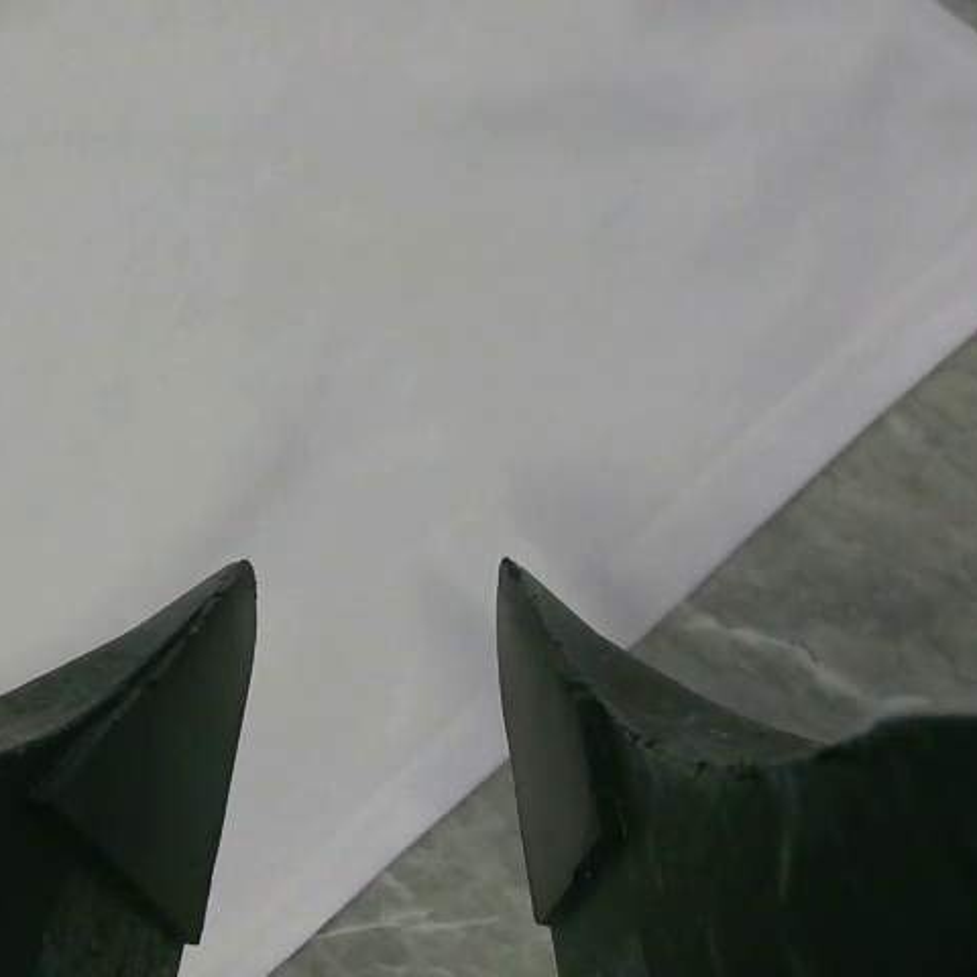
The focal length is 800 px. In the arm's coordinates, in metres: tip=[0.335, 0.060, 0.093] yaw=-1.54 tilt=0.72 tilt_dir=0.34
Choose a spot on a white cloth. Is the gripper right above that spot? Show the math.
White cloth: pixel (365, 296)
Where the gripper would land: (458, 496)
Offset right in the picture ≈ -0.027 m
Offset up in the picture ≈ 0.056 m
Picture right, in the arm's axes = (cos(yaw), sin(yaw)) = (cos(-1.54), sin(-1.54)) = (0.031, -1.000)
Picture up, in the arm's axes = (-sin(yaw), cos(yaw)) = (1.000, 0.031)
Move = offset right × picture right + offset up × picture up = -0.027 × (0.031, -1.000) + 0.056 × (1.000, 0.031) = (0.055, 0.029) m
New position = tip + move = (0.335, 0.060) + (0.055, 0.029) = (0.390, 0.089) m
Distance to move = √(0.055² + 0.029²) = 0.062 m
Lined up (within 0.02 m)? 0.062 ≥ 0.02, so no
